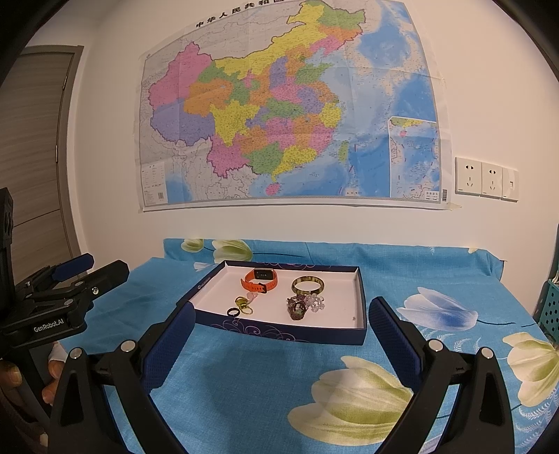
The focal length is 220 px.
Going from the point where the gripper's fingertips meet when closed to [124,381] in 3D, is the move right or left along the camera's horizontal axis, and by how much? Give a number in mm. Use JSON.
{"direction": "left", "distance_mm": 51}

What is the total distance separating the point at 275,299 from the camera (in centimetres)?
37.7

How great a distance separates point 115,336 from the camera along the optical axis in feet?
0.855

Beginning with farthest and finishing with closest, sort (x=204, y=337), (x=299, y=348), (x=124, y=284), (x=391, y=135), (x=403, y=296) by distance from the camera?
(x=124, y=284), (x=391, y=135), (x=403, y=296), (x=204, y=337), (x=299, y=348)

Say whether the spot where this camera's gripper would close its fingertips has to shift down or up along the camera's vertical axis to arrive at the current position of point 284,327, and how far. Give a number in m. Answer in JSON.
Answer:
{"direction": "down", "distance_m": 0.077}

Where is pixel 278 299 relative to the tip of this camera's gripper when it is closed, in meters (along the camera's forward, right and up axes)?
(0.247, -0.005, -0.068)

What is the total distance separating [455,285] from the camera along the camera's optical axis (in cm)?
33.3

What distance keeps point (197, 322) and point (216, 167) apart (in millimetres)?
396

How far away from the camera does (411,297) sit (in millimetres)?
332

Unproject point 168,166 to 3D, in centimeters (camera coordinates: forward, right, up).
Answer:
(57.2, -35.0, 23.5)

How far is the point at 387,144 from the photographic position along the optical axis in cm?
39.8

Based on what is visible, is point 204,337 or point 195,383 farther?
point 204,337

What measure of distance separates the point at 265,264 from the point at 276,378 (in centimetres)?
26.8

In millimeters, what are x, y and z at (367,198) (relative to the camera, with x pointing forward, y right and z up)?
(452, 196, 97)

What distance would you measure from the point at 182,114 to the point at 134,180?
31.8 centimetres

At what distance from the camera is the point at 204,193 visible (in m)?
0.565

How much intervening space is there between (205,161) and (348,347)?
0.546m

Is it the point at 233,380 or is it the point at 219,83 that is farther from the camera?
the point at 219,83

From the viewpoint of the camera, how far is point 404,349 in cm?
6.6

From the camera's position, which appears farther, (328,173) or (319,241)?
(319,241)

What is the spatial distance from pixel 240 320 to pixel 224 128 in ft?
1.516

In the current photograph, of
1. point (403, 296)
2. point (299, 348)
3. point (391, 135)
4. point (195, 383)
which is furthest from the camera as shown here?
point (391, 135)

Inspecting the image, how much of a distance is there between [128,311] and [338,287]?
1.383ft

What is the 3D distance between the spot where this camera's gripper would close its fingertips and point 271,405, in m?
0.148

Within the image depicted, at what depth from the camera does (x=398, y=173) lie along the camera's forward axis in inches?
16.20

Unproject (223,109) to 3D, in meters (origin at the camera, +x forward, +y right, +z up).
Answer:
(0.469, -0.149, 0.347)

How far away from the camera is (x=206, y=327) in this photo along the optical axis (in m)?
0.308
